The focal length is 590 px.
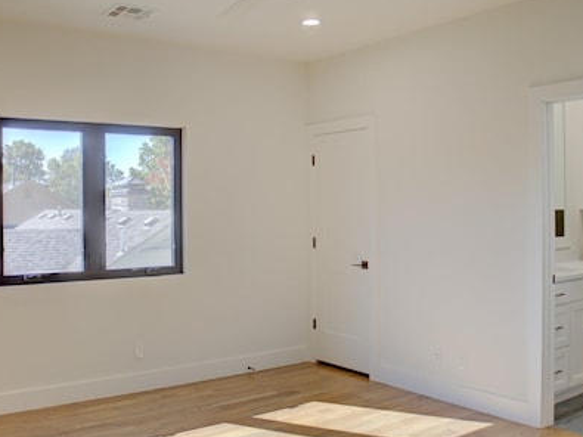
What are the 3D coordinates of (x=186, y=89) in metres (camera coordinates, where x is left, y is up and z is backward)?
(0.90, 1.11, -5.05)

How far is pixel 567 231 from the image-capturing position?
561 cm

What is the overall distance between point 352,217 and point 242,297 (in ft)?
4.01

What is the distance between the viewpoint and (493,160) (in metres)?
4.26

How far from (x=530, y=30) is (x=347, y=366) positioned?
3160mm

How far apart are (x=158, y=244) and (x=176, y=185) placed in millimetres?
530

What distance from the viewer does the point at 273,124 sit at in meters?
5.58

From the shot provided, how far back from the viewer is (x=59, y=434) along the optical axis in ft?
12.5

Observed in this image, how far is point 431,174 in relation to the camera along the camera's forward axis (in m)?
4.67

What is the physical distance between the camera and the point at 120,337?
470cm

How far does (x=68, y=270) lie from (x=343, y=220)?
2.42 metres

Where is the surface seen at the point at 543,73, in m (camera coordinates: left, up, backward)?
(-1.65, 0.95, -3.96)

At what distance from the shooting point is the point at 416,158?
4.78 meters

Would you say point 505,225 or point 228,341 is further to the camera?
point 228,341

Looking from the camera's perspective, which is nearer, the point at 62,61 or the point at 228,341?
the point at 62,61

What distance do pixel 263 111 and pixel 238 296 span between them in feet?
5.65

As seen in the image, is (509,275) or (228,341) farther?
(228,341)

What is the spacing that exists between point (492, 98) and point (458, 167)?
0.55m

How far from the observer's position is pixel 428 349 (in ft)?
15.5

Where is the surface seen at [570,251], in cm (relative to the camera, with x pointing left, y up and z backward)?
(-259, -31, -566)

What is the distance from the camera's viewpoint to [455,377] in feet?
14.8
